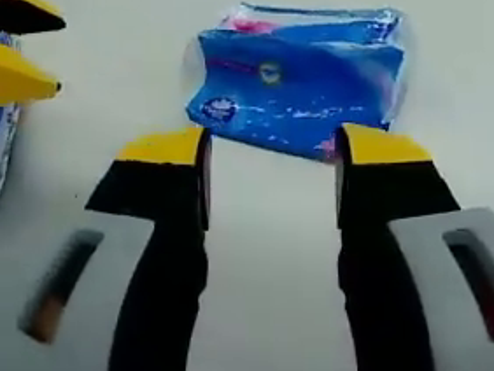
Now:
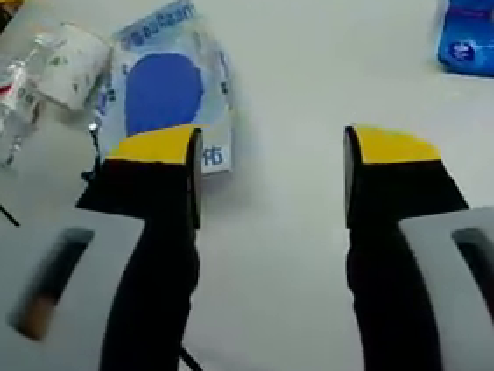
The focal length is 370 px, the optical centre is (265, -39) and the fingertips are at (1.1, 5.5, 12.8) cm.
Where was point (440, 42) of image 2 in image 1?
[196, 96]
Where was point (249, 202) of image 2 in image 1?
[16, 230]
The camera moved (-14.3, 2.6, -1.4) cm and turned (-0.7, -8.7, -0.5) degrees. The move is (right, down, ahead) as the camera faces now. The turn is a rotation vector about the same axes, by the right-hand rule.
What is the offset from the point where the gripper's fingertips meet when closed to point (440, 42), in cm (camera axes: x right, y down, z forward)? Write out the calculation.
In image 1: (196, 96)
Lens distortion: too large to triangulate
Estimated depth ≈ 25.2 cm
Right of the camera ≈ 13.2 cm
Down from the camera ≈ 6.2 cm
From the fingertips = (right, down, depth) - fingertips = (13.2, 6.2, 25.2) - (1.1, 5.5, 12.8) = (12.1, 0.7, 12.4) cm
If I closed now, would that point be between the fingertips? no
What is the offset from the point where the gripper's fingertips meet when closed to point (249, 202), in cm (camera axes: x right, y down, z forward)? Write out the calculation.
In image 1: (16, 230)
Lens distortion: too large to triangulate
Estimated depth ≈ 21.9 cm
Right of the camera ≈ -1.1 cm
Down from the camera ≈ 16.9 cm
From the fingertips = (right, down, depth) - fingertips = (-1.1, 16.9, 21.9) - (1.1, 5.5, 12.8) = (-2.2, 11.4, 9.1) cm
If I closed now, would that point be between the fingertips? no
